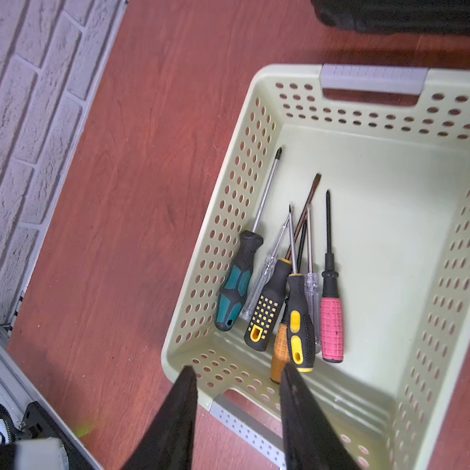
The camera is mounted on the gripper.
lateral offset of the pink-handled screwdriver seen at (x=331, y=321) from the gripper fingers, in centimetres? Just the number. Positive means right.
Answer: 8
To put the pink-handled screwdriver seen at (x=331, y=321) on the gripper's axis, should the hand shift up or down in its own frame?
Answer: down
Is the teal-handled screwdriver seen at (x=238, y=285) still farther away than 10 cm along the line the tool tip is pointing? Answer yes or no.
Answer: yes
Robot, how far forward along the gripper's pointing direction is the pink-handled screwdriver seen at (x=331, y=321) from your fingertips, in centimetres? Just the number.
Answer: 13
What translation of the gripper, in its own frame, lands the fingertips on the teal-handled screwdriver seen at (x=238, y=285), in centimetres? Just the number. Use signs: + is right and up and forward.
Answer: (-1, -9, 17)
